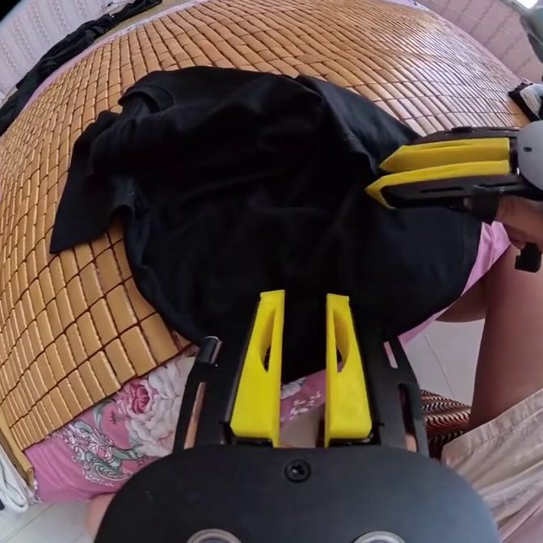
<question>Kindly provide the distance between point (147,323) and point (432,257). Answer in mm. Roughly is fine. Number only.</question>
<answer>301</answer>
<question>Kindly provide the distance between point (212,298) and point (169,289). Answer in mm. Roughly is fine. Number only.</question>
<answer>43</answer>
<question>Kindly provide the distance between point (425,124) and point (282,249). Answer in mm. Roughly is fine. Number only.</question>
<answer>310</answer>
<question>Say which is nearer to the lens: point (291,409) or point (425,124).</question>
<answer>point (291,409)</answer>
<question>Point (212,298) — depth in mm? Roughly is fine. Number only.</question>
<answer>195</answer>
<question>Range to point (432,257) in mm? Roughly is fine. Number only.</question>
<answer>205</answer>
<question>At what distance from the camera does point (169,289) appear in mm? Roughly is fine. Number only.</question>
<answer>197</answer>
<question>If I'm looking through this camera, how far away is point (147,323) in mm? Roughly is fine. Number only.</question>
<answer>201</answer>
